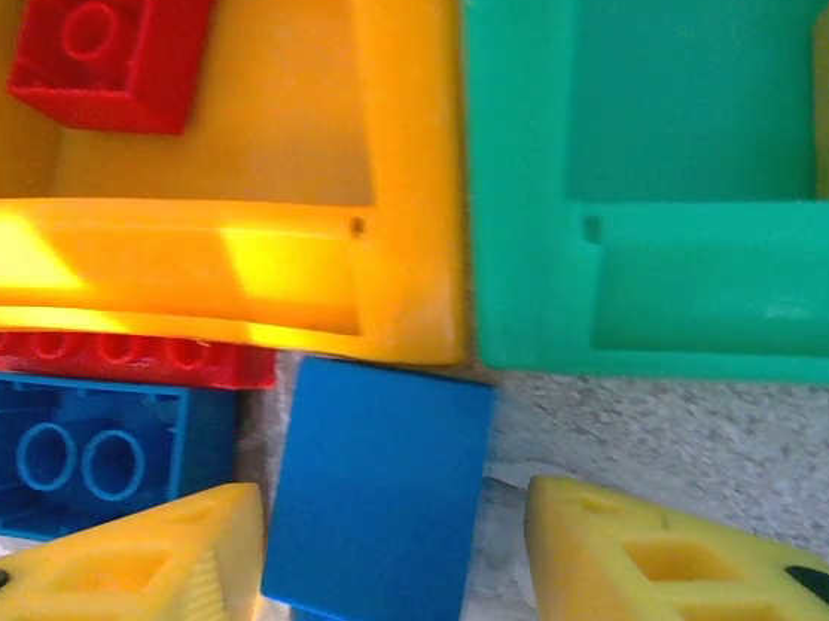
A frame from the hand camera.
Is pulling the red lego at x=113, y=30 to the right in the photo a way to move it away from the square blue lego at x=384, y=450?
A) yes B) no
B
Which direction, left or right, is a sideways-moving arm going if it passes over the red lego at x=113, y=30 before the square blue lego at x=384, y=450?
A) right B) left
A
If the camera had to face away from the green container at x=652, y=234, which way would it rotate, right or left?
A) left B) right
A
